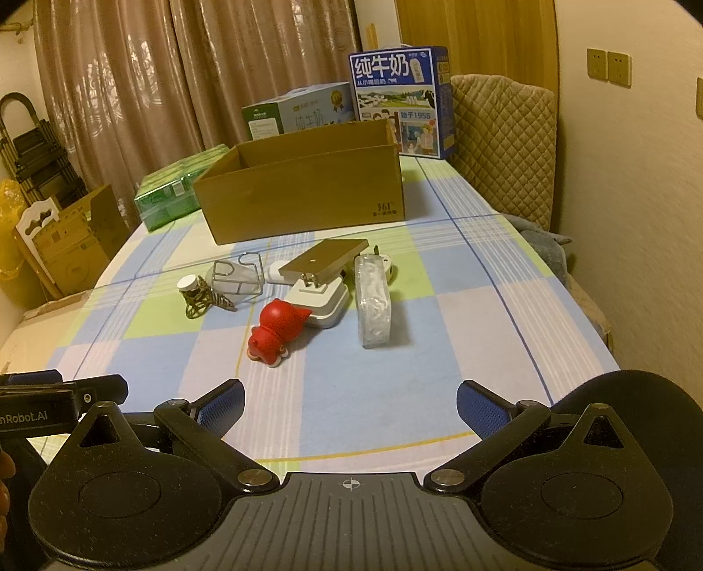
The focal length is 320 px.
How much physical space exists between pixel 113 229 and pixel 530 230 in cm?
158.6

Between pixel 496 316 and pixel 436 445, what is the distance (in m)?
0.160

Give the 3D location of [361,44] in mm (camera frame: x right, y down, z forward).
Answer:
(50, -1222, 1193)

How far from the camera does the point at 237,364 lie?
1.099 feet

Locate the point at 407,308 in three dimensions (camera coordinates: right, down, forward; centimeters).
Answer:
(6.2, 0.5, 36.1)

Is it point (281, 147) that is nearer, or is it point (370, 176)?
point (370, 176)

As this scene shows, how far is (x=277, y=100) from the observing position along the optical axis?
599 millimetres

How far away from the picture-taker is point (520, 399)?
0.250 metres

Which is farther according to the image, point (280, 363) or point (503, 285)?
point (503, 285)

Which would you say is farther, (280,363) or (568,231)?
(568,231)

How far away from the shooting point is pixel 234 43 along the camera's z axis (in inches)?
46.00

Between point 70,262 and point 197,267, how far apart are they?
1.095 meters

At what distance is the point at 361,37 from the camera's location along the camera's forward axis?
1.154 m

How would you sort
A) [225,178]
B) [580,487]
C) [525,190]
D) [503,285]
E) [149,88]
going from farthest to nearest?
[149,88]
[525,190]
[225,178]
[503,285]
[580,487]

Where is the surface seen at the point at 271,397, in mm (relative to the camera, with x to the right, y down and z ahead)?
(-75, 88, 297)

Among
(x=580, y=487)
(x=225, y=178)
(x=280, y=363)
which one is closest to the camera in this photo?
(x=580, y=487)

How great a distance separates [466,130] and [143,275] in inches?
32.71

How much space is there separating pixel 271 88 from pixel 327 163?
1.272 metres

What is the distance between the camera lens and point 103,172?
1.435 metres

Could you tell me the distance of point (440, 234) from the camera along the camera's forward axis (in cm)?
46.5

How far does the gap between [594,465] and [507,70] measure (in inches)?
39.78

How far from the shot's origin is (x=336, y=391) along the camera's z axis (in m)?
0.292

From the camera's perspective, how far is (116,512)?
3.7cm
